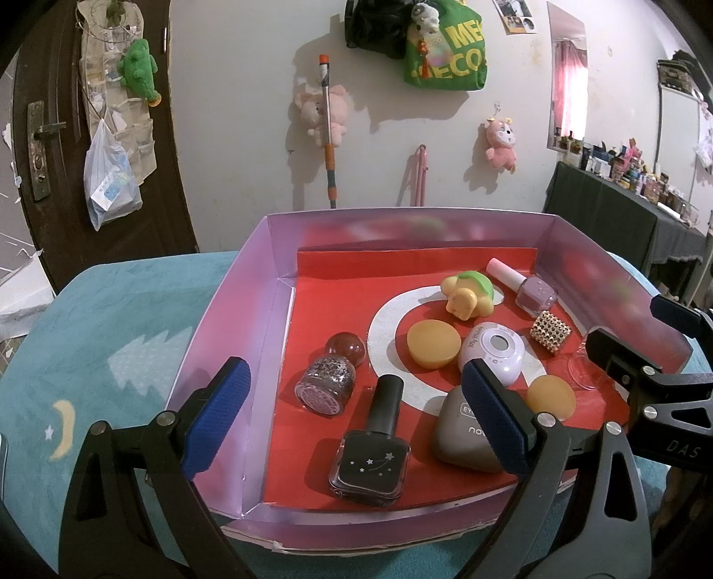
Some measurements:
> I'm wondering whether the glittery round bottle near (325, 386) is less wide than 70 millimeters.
yes
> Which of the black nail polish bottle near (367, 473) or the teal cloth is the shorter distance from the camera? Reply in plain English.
Between the black nail polish bottle near (367, 473) and the teal cloth, the lens is nearest to the black nail polish bottle.
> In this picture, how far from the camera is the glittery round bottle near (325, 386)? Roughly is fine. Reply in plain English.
The range from the camera to the glittery round bottle near (325, 386) is 140 millimeters.
